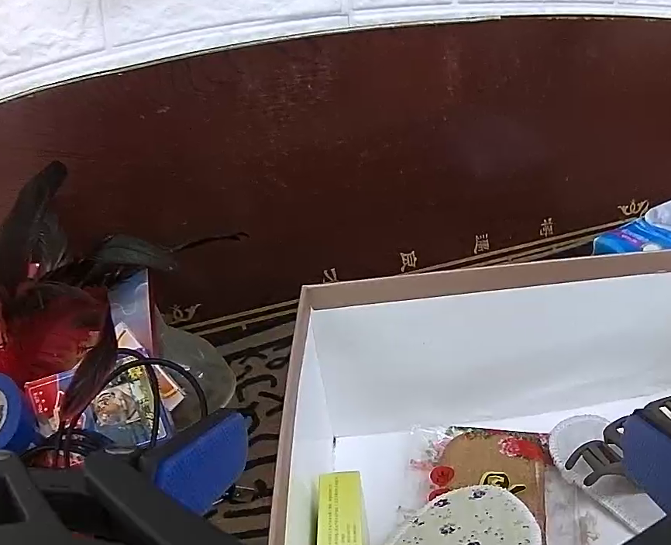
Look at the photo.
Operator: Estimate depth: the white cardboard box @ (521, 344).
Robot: 339 millimeters
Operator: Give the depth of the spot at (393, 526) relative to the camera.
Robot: 307 millimeters
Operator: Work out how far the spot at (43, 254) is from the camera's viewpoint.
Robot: 388 millimeters
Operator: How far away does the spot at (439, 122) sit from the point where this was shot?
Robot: 483 millimeters
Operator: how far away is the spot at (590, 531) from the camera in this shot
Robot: 274 millimeters
